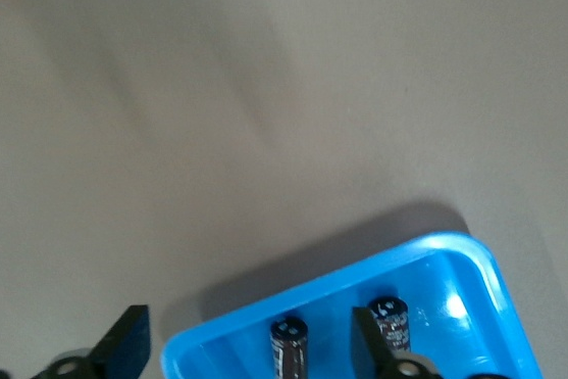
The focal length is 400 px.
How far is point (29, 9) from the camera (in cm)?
26.9
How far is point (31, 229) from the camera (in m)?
0.321
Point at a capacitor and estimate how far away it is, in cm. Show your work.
Location: (288, 331)
Edges: (273, 359), (306, 359)
Span in pixels = 306 − 273 = 33 px
True span ≈ 2.5 cm
Distance = focal length × true span / span in pixels = 400 × 2.5 / 33 = 30.3 cm
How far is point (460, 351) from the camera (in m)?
0.318
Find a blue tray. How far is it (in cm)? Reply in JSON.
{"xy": [465, 326], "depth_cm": 31.0}
